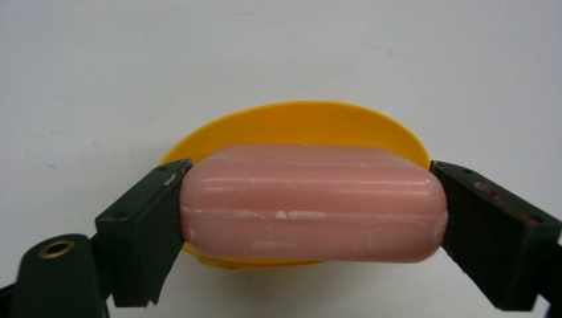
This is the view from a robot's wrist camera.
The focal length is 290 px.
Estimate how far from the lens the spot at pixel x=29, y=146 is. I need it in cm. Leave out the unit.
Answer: 18.2
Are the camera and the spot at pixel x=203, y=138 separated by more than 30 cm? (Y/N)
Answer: N
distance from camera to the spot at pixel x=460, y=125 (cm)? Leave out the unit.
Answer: 21.8
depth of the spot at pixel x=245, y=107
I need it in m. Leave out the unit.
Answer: 0.208
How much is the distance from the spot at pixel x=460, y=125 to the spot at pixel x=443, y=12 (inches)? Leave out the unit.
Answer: 5.3
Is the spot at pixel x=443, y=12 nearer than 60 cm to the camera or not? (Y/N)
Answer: Y
